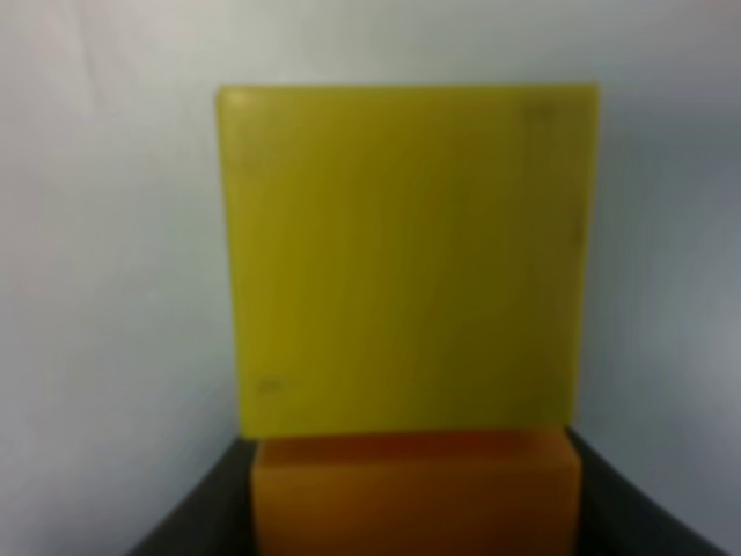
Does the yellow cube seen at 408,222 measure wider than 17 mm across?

yes

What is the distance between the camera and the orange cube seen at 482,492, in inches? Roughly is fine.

4 in

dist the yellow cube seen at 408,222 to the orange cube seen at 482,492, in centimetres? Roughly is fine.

4 cm

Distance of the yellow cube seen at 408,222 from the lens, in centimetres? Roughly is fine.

8 cm

